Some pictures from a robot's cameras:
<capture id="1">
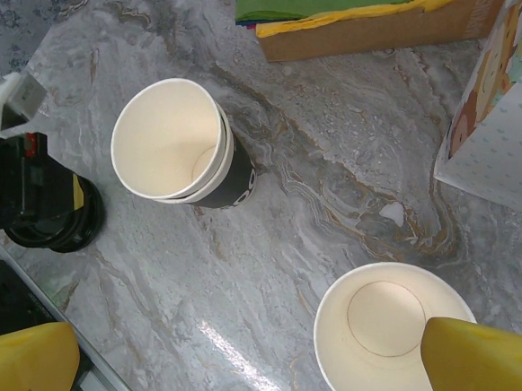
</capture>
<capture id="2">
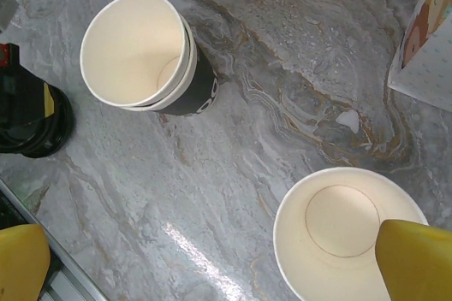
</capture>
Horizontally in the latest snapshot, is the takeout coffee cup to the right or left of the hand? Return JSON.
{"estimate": "right"}
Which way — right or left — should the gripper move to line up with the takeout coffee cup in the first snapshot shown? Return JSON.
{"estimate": "right"}
